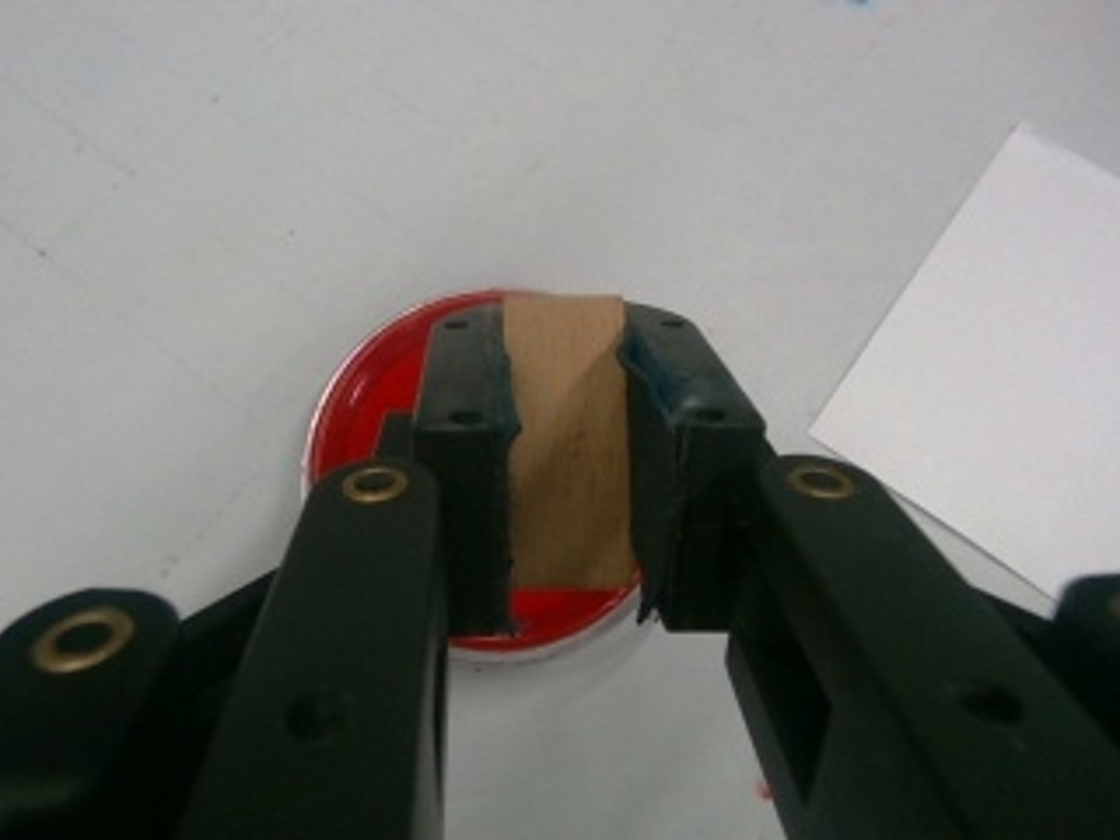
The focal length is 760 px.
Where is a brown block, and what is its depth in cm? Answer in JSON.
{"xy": [561, 330], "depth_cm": 10.1}
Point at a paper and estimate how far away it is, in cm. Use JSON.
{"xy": [1044, 397], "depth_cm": 17.3}
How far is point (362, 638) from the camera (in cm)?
5.8
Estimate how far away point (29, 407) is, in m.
0.17
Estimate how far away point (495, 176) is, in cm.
19.3
